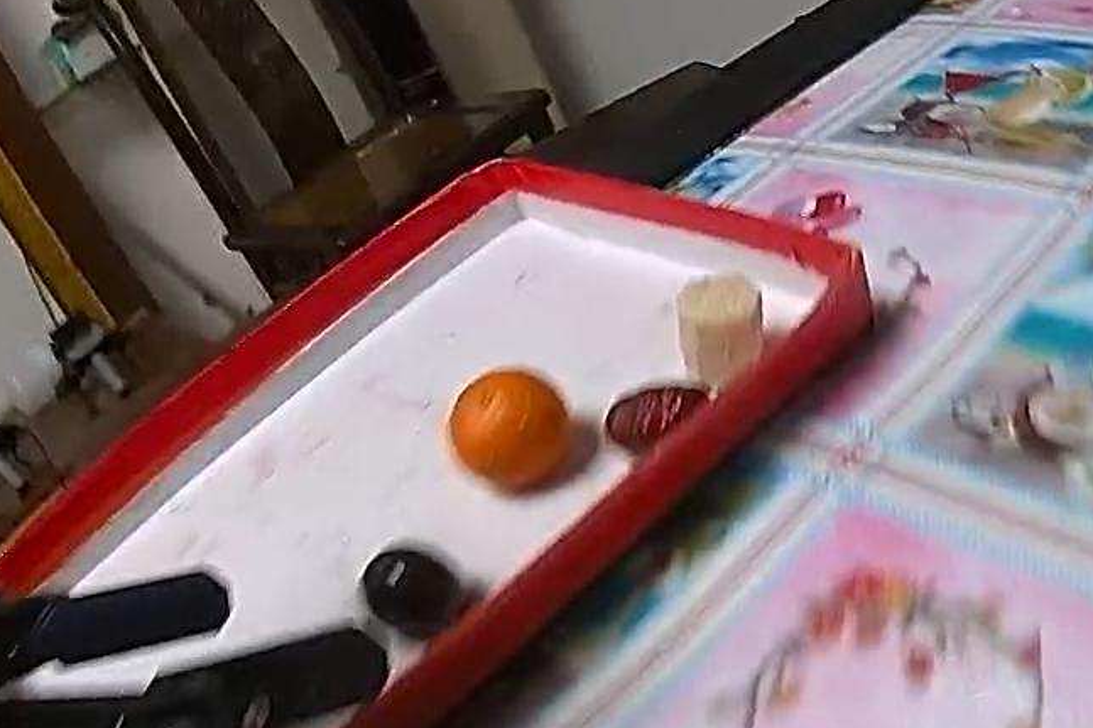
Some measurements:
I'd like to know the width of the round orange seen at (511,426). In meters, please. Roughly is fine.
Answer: about 0.04 meters
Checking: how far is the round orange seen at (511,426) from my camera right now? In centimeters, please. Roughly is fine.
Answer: about 30 centimeters
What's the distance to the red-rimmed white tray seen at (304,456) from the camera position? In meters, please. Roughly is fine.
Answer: about 0.37 meters
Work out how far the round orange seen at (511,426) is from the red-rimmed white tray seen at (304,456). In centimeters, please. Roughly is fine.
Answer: about 11 centimeters
